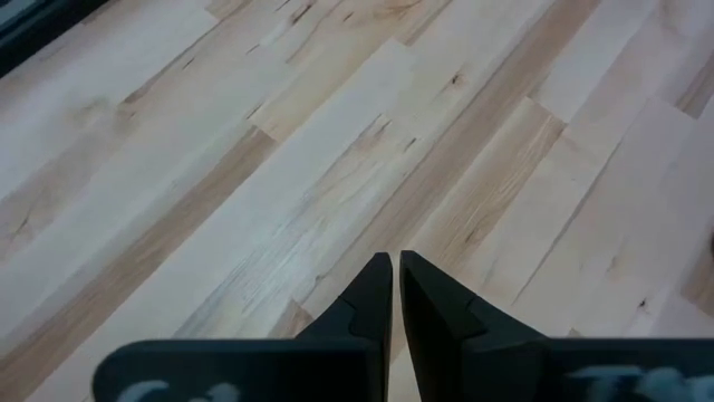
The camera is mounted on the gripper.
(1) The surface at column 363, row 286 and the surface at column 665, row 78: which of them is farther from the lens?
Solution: The surface at column 665, row 78 is the more distant one.
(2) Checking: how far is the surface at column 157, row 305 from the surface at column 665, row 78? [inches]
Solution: Around 18.7 inches.
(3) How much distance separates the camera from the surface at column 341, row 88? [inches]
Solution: Its depth is about 12.6 inches.
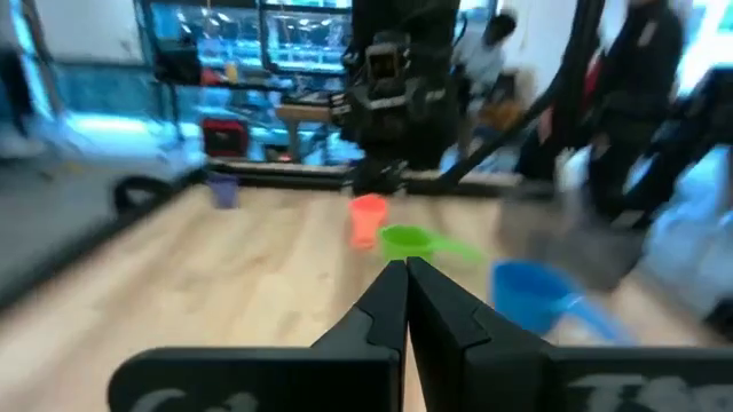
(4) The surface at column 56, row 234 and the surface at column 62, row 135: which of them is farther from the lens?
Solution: The surface at column 62, row 135 is the more distant one.
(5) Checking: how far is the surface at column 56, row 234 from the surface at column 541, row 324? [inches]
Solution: Around 103.7 inches.
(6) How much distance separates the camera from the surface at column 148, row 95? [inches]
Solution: Its depth is about 137.9 inches.
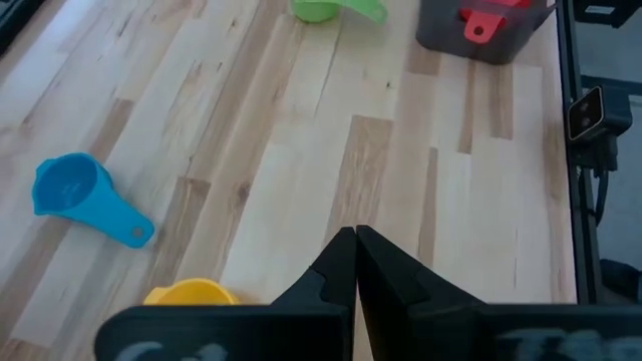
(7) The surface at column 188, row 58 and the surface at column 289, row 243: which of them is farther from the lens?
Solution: The surface at column 188, row 58 is the more distant one.
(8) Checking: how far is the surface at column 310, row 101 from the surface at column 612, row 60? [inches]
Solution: Around 66.6 inches.
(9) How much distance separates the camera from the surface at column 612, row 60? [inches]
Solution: Its depth is about 55.3 inches.
